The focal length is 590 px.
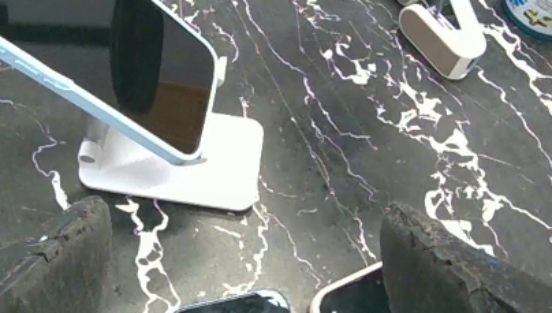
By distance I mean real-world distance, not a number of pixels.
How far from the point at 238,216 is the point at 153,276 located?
0.063 meters

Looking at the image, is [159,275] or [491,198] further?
[491,198]

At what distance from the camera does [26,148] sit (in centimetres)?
36.9

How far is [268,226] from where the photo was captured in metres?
0.368

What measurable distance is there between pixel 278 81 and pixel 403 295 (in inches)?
12.13

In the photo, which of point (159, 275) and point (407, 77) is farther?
point (407, 77)

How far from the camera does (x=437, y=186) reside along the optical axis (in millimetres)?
400

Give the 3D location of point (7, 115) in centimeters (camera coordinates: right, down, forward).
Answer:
(-17.6, -2.7, 37.8)

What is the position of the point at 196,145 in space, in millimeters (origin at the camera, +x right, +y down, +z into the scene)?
(-42, -6, 306)

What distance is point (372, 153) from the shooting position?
40.4cm

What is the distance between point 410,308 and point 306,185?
265 millimetres

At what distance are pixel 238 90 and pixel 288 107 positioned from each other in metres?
0.037

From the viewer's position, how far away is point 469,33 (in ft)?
1.438

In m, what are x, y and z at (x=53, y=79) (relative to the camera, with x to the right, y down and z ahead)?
(-0.094, -0.032, 0.245)

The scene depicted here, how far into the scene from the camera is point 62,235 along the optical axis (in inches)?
4.45

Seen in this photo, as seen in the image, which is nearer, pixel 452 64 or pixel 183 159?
pixel 183 159

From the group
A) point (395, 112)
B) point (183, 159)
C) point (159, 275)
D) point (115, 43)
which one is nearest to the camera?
point (115, 43)

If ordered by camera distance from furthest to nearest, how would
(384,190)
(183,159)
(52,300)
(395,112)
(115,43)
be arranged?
1. (395,112)
2. (384,190)
3. (183,159)
4. (115,43)
5. (52,300)

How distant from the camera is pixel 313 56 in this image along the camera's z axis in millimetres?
439

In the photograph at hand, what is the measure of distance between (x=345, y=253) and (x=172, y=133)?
138 millimetres

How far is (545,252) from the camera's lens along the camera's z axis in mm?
387

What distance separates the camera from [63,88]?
0.821 ft
